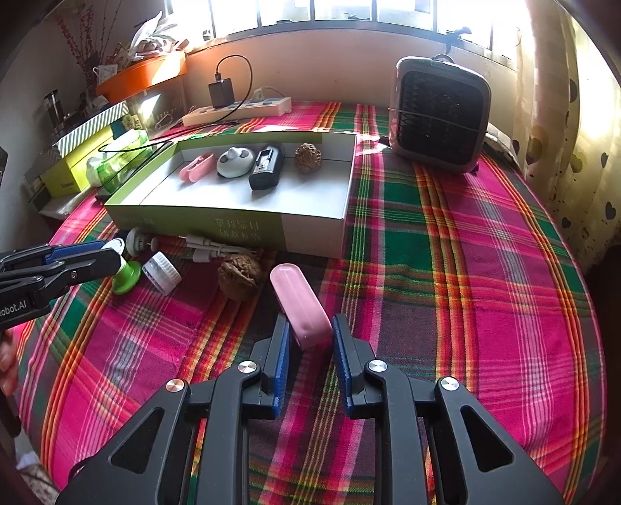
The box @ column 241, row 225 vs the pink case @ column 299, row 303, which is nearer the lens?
The pink case.
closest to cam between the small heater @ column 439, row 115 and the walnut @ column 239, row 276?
The walnut.
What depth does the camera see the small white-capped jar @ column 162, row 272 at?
~135 millimetres.
